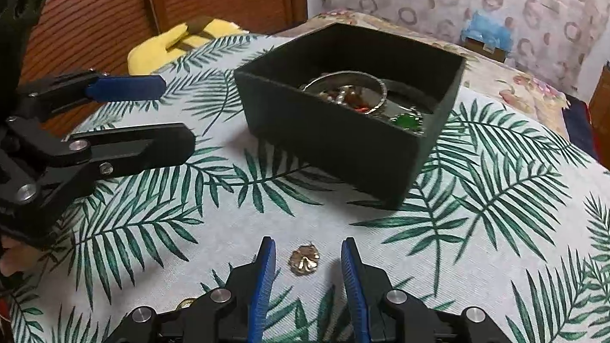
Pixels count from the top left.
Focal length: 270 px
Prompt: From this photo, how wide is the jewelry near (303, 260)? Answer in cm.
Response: 1.7

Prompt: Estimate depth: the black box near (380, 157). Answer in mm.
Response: 130

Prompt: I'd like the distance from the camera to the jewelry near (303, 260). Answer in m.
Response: 0.133

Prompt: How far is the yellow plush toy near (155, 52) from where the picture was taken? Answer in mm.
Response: 505

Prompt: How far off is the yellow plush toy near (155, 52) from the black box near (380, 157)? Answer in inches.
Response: 24.7

